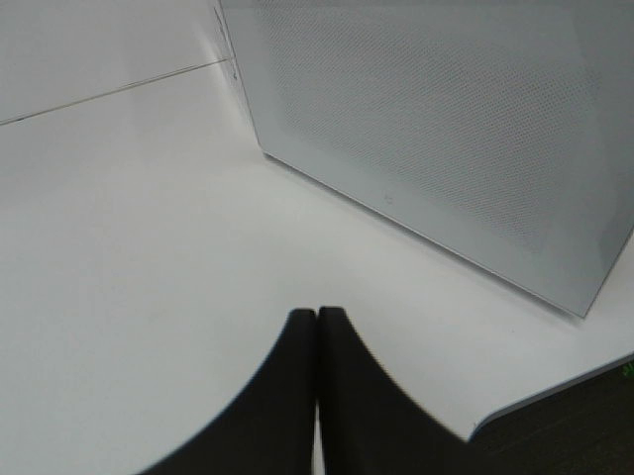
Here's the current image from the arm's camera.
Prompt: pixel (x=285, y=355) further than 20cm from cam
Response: No

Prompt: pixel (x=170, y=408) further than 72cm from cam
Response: No

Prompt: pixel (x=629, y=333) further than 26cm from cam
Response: Yes

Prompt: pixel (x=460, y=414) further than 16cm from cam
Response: Yes

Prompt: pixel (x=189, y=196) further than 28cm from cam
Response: Yes

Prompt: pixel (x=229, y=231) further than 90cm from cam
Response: No

